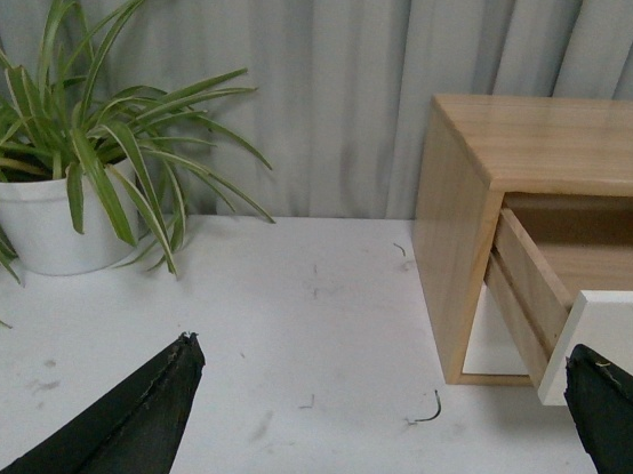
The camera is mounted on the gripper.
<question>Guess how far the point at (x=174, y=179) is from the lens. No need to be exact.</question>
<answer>0.60 m from the camera.</answer>
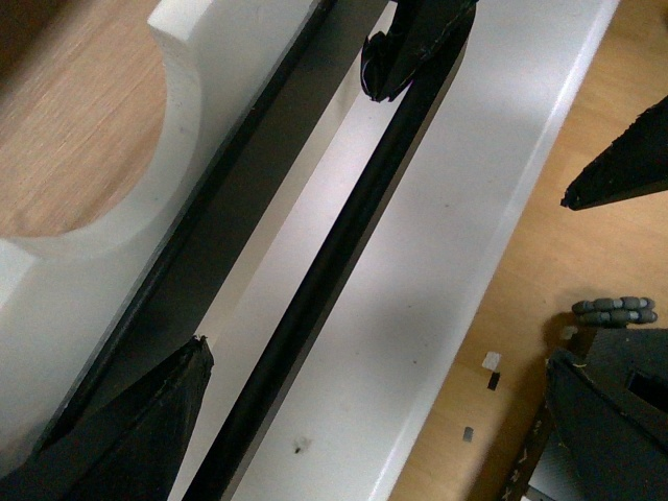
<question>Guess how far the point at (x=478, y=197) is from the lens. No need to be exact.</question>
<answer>0.25 m from the camera.</answer>
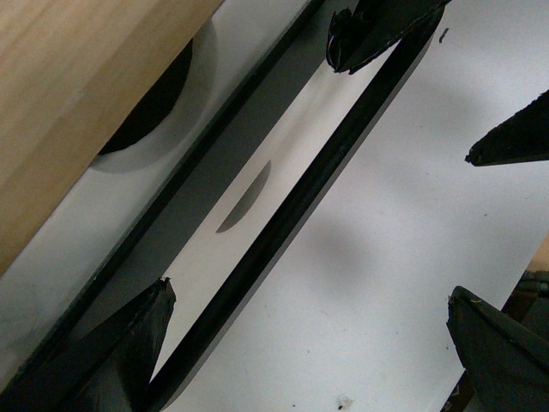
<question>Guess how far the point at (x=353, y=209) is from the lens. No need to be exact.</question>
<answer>0.26 m from the camera.</answer>
